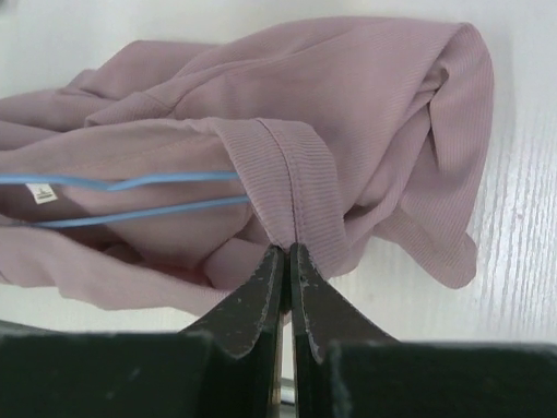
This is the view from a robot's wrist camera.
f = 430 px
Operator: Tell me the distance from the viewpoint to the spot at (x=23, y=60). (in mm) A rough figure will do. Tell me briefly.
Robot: Looks like 305 mm.
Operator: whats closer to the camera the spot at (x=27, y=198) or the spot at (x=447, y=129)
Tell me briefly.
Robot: The spot at (x=447, y=129) is closer.
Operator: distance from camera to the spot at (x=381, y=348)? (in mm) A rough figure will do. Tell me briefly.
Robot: 33 mm from the camera.
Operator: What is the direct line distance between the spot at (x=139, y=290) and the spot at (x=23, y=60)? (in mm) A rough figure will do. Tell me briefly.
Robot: The distance is about 197 mm.
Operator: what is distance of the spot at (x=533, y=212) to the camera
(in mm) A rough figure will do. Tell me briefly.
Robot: About 217 mm from the camera.
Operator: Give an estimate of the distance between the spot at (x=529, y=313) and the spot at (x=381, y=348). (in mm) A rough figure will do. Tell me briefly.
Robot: It comes to 232 mm.
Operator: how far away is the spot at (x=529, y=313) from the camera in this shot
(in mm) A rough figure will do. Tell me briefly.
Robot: That's 223 mm.
